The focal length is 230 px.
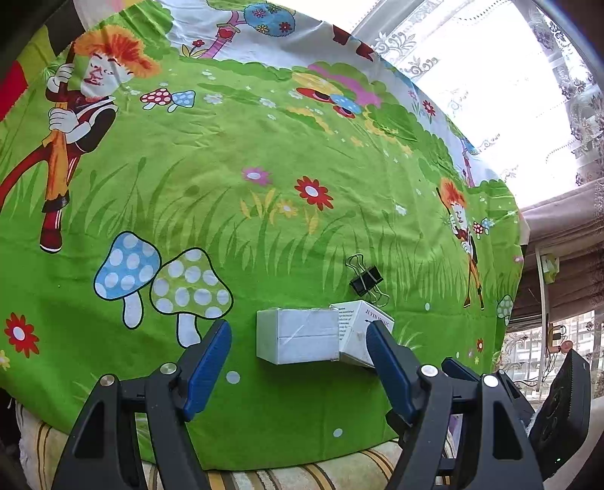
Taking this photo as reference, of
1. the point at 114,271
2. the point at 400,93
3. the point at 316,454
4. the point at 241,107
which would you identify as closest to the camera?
the point at 114,271

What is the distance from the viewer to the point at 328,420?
0.166 metres

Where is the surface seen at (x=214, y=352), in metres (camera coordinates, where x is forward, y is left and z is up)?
(0.090, 0.036, -0.039)

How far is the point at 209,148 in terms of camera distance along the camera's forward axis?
178 mm

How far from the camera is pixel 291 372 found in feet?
0.536

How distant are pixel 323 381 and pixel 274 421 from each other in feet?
0.172

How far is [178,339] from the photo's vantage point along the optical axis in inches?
5.27

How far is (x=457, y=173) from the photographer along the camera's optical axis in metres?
0.409

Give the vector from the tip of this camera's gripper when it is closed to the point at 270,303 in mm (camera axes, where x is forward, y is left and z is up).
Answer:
(40, 20, 3)

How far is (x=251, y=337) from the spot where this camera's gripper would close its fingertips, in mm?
47

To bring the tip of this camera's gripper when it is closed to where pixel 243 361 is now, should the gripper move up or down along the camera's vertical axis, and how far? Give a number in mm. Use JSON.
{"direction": "down", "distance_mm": 36}

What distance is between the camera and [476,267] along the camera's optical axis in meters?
0.358

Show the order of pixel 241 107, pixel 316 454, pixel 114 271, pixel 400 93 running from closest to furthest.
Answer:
pixel 114 271, pixel 316 454, pixel 241 107, pixel 400 93

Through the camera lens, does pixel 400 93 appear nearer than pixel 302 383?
No

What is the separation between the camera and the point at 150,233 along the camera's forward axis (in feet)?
0.467

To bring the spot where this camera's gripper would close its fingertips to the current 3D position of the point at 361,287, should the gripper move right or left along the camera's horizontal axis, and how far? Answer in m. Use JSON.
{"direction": "right", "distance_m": 0.055}

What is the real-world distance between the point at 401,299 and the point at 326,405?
13.4 centimetres

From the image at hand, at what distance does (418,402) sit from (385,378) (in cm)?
2.5

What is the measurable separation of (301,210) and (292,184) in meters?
0.027

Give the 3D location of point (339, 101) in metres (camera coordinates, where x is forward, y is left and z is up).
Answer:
(0.288, -0.064, 0.242)

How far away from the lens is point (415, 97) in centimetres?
36.2

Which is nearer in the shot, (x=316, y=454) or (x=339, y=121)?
(x=316, y=454)

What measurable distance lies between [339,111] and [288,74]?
94mm

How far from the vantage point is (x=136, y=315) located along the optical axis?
0.124 m

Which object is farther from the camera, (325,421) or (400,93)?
(400,93)

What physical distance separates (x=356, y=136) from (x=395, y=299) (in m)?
0.215

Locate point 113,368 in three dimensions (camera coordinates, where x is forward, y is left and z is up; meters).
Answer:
(0.108, 0.124, -0.073)
